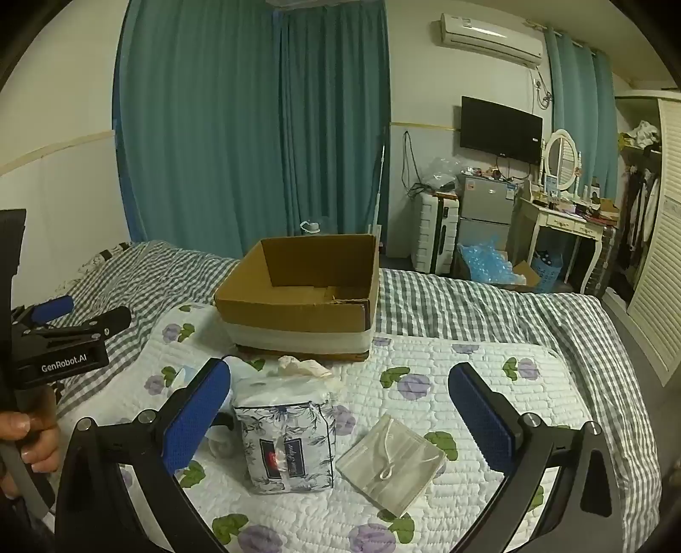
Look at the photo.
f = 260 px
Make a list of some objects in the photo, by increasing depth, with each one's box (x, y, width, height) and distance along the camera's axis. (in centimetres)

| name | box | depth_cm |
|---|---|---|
| floral storage bag | [232, 376, 104, 117] | 19.0 |
| beige fabric pouch | [336, 414, 109, 103] | 21.0 |
| brown cardboard box | [215, 234, 164, 126] | 49.3 |
| blue plastic bag | [459, 241, 65, 43] | 135.2 |
| black flat-screen television | [460, 96, 83, 69] | 147.6 |
| white dressing table | [512, 198, 92, 96] | 149.0 |
| blue plastic basket | [531, 254, 31, 39] | 152.0 |
| brown cardboard box | [451, 248, 90, 44] | 160.0 |
| teal curtain | [275, 1, 115, 232] | 160.5 |
| white suitcase | [411, 192, 48, 83] | 162.8 |

